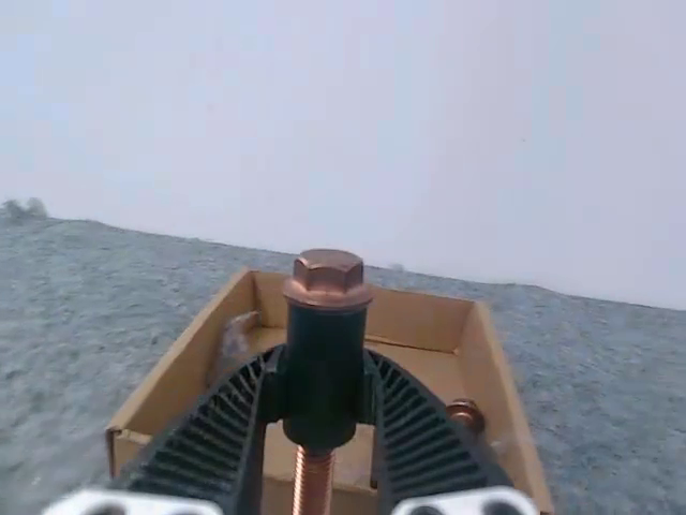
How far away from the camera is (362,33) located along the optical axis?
0.393 m

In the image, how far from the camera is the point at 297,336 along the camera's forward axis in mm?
112

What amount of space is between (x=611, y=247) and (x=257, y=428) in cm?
41.0

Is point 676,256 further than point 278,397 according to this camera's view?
Yes

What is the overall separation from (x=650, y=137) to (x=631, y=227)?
2.97 inches

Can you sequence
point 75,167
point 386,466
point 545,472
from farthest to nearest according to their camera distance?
point 75,167
point 545,472
point 386,466

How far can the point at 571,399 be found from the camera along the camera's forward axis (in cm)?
27.7

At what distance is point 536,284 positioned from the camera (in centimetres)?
44.8

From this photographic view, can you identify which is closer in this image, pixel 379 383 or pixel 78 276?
pixel 379 383

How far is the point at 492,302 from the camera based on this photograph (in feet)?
1.304

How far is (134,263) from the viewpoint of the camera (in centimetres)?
43.5

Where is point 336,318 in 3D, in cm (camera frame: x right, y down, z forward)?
(-0.1, 1.4, 10.7)

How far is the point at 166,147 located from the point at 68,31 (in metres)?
0.128

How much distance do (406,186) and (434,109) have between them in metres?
0.069

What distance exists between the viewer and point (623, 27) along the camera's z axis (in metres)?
0.350

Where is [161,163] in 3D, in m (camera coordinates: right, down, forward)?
(-0.170, -0.088, 0.467)

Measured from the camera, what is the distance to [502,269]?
0.450 m
